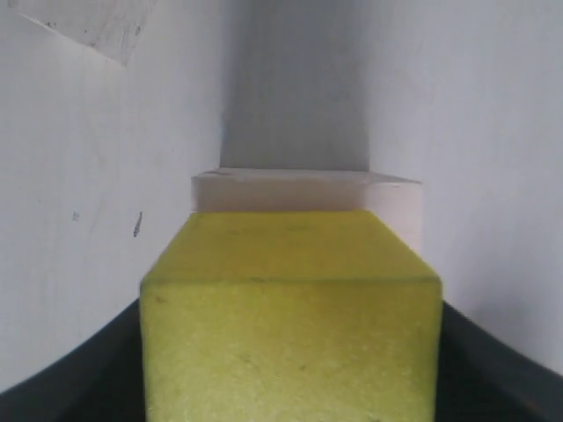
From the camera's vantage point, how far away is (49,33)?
221mm

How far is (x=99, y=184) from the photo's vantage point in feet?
0.748

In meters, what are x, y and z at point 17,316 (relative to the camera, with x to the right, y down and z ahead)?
(-0.140, 0.066, 0.233)

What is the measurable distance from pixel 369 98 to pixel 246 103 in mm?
64

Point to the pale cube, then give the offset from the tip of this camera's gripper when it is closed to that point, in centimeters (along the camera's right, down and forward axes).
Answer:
(308, 188), offset (0.8, -3.5, 2.7)

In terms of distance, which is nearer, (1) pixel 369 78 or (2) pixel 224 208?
(2) pixel 224 208

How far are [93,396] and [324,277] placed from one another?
0.044 m

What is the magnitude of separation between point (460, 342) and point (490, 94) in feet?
0.603

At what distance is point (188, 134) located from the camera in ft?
0.744

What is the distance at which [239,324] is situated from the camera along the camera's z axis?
8.2 centimetres

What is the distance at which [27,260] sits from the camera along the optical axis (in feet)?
0.757

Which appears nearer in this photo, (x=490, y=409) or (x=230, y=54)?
(x=490, y=409)

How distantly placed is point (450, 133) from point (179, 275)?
188 millimetres

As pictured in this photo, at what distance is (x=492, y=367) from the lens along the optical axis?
0.073 meters

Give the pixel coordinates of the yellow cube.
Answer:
(290, 300)

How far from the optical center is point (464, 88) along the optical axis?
0.227m

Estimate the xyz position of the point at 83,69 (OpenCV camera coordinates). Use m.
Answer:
(-0.100, -0.064, 0.223)

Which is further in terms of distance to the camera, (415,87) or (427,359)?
(415,87)

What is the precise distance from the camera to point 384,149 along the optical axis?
0.229 meters
